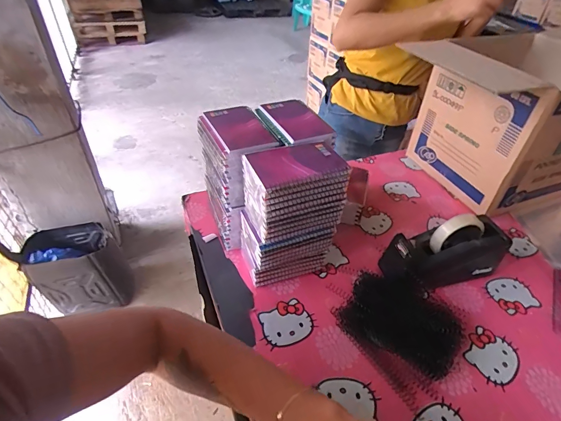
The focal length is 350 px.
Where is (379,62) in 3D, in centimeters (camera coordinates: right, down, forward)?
(28.3, -42.1, 97.8)

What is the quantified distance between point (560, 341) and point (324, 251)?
1.318 ft

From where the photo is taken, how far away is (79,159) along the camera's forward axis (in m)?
1.376

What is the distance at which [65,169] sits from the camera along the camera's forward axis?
1369mm

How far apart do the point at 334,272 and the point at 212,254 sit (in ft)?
0.753

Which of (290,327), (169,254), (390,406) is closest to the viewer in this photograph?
(390,406)

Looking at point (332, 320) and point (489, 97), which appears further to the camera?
point (489, 97)

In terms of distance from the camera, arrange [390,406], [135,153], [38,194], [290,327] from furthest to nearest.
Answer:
[135,153] → [38,194] → [290,327] → [390,406]

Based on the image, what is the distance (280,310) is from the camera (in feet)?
1.850

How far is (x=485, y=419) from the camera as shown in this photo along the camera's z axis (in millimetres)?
453

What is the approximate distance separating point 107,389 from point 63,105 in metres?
1.239

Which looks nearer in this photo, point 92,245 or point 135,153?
point 92,245

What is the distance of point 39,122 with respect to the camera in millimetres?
1225

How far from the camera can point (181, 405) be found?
1.286m

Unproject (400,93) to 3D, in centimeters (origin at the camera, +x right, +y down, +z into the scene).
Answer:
(36.3, -35.3, 103.1)

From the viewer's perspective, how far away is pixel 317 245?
0.572 meters

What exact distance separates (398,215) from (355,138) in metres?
0.439

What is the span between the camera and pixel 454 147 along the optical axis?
804 millimetres

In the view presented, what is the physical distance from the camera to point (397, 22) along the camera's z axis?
2.572ft

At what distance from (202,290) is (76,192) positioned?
1.105 meters

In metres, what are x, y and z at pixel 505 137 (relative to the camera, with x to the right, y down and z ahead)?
(0.448, -0.146, 0.677)

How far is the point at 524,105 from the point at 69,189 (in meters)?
1.525

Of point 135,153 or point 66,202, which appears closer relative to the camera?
point 66,202
